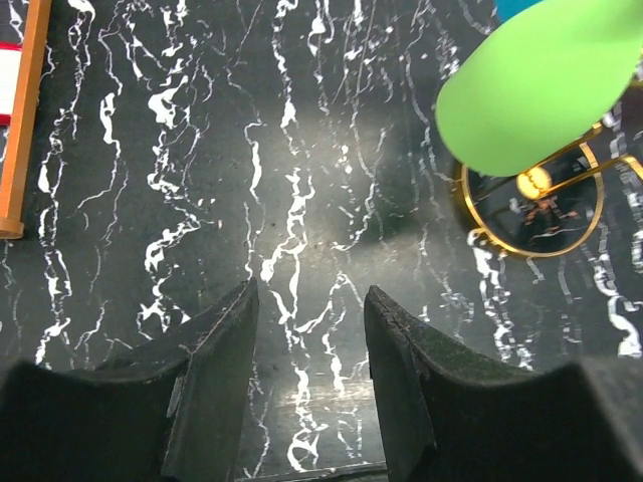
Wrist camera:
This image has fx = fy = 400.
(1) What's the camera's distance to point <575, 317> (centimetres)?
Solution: ~40.5 cm
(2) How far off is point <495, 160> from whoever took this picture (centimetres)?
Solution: ~24.5 cm
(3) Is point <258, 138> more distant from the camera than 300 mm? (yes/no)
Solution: yes
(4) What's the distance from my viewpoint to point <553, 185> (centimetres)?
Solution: ~40.7 cm
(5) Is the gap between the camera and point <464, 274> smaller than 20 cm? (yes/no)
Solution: no
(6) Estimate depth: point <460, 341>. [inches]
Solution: ~15.2 in
